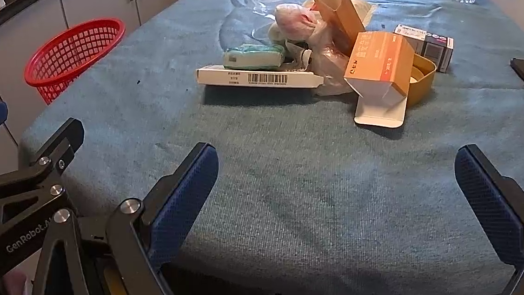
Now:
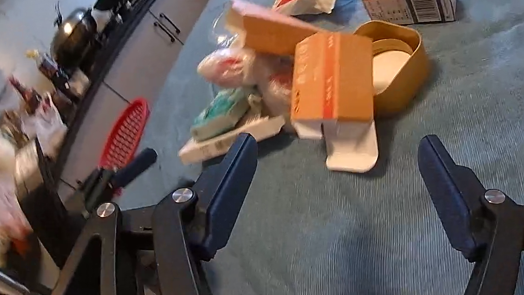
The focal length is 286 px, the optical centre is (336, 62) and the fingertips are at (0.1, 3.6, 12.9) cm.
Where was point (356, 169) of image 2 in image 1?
[384, 126]
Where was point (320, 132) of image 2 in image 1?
[360, 95]
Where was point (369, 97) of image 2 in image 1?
[408, 83]
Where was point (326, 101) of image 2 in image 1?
[385, 71]
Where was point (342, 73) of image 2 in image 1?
[399, 60]
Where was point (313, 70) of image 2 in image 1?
[375, 51]
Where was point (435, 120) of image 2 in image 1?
[435, 117]
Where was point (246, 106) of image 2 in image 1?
[286, 59]
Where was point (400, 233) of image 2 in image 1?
[417, 174]
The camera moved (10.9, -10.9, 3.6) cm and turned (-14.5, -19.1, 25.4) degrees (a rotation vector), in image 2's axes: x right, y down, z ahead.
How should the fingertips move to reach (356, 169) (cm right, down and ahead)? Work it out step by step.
Same point in image 1: (384, 126)
Lens distortion: small
With the camera's turn undone = (384, 126) rotated by (14.5, 19.1, -25.4) degrees = (498, 5)
Parallax in y = 5 - 169 = -164 px
Pixels from centre = 5 - 62 = -57 px
Depth = (focal length × move down - pixels from centre × move ahead) / parallax = (286 × (-10.9) - (-57) × 3.6) / (-164) = (-3117.4 - (-205.2)) / (-164) = -2912.2 / (-164) = 17.8 cm
Right of the camera ≈ 1.4 cm
Down from the camera ≈ 7.0 cm
Offset = (right, down, depth) - fingertips = (1.4, 7.0, 17.8) - (0.1, 3.6, 12.9) = (1.3, 3.4, 4.9) cm
Is that point where the fingertips would close? no
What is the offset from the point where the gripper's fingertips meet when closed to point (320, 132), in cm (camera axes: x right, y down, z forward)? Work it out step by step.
Same point in image 1: (360, 95)
Lens distortion: small
With the camera's turn undone = (360, 95) rotated by (14.5, 19.1, -25.4) degrees = (457, -14)
Parallax in y = -14 - 132 = -146 px
Pixels from centre = -14 - 62 = -76 px
Depth = (focal length × move down - pixels from centre × move ahead) / parallax = (286 × (-10.9) - (-76) × 3.6) / (-146) = (-3117.4 - (-273.6)) / (-146) = -2843.8 / (-146) = 19.5 cm
Right of the camera = (x - centre x) × depth / focal length = (320 - 336) × 19.5 / 286 = -1.1 cm
Down from the camera = (y - centre y) × depth / focal length = (132 - 62) × 19.5 / 286 = 4.8 cm
Offset = (right, down, depth) - fingertips = (-1.1, 4.8, 19.5) - (0.1, 3.6, 12.9) = (-1.2, 1.2, 6.6) cm
Is that point where the fingertips would close? no
